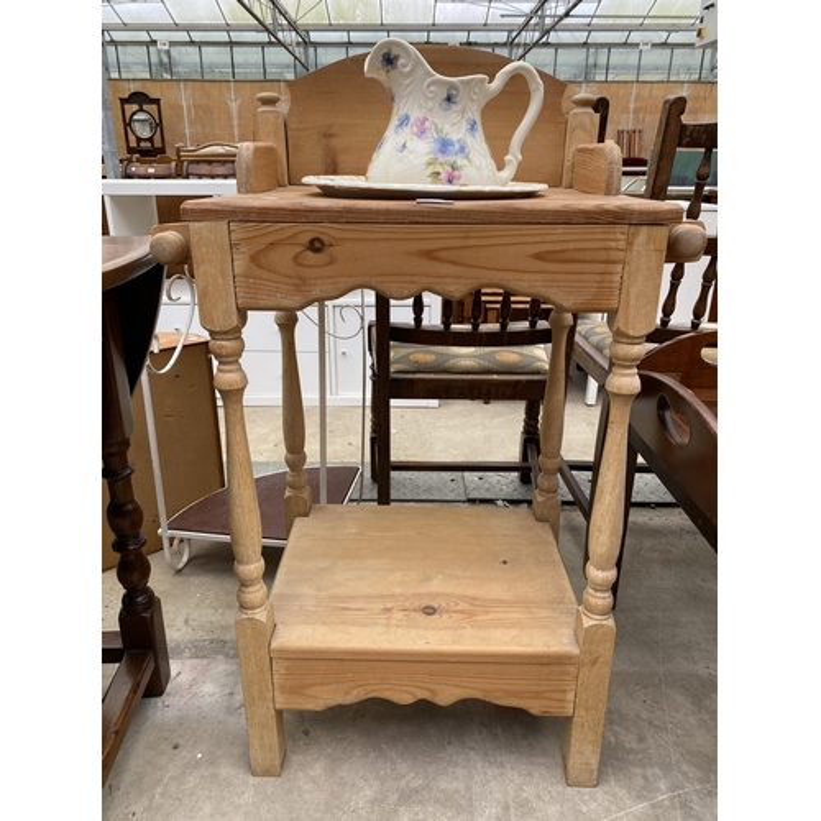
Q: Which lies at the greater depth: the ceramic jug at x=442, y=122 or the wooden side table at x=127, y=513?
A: The wooden side table.
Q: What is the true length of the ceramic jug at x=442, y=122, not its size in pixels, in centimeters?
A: 20.8 centimetres.
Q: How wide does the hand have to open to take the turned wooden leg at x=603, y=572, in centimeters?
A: 3.7 centimetres.
